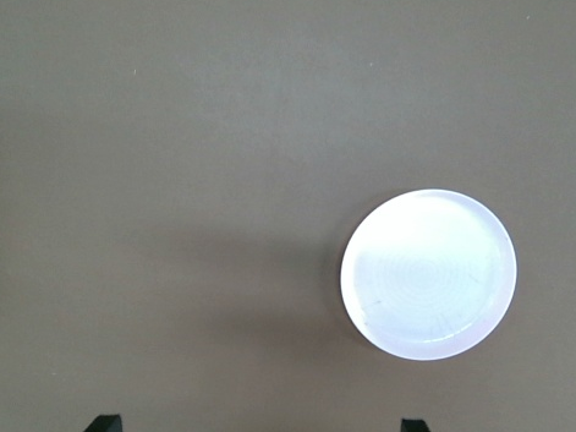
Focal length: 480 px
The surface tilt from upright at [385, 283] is 88 deg.
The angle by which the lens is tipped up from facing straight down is 7 deg.
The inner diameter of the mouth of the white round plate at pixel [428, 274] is 170 mm.
